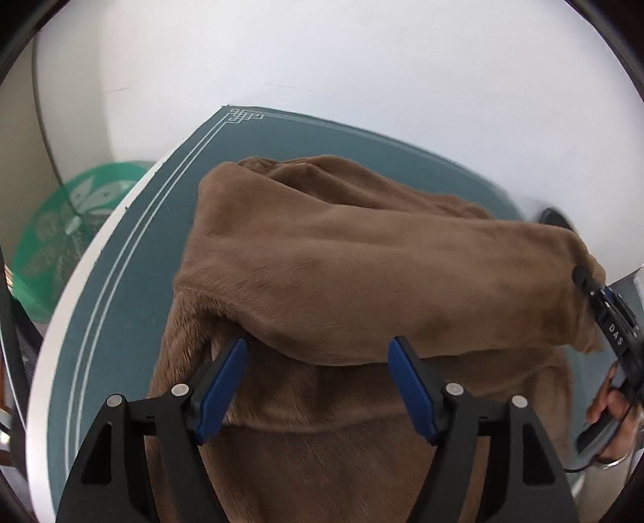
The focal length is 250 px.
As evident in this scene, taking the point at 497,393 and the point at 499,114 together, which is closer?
the point at 497,393

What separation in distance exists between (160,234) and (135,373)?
13.4cm

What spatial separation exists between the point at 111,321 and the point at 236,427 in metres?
0.132

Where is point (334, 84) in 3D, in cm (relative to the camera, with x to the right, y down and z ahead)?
(3.2, -39.0, 40.4)

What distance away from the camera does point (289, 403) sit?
0.454 ft

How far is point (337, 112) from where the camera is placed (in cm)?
46.0

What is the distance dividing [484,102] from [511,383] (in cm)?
56.5

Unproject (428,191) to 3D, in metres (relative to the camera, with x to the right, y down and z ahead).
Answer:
(0.184, -0.137, 0.375)

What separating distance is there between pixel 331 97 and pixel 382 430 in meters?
0.561

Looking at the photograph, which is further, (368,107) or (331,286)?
(368,107)

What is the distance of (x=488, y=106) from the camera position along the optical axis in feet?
1.219

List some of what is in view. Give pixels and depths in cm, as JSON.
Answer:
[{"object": "brown fleece garment", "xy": [363, 274], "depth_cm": 15.5}]

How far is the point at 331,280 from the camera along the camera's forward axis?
151 mm

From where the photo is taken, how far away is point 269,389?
13.8cm

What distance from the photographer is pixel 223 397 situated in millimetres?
79

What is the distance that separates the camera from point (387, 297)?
0.150m

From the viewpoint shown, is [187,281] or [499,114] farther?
[499,114]

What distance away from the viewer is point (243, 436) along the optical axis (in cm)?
12.4
